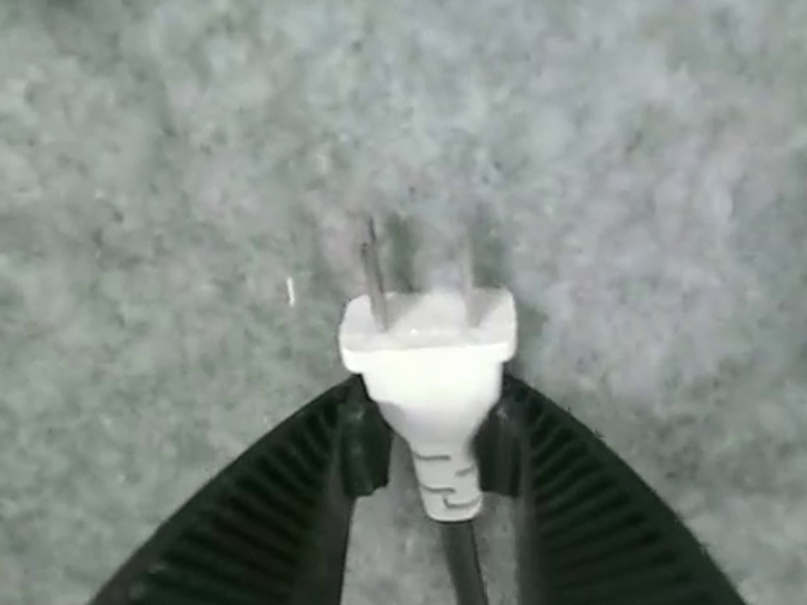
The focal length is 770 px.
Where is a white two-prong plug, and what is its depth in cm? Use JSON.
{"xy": [424, 347], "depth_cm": 10.6}
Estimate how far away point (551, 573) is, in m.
0.086
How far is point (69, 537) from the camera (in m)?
0.135
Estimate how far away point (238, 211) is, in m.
0.107
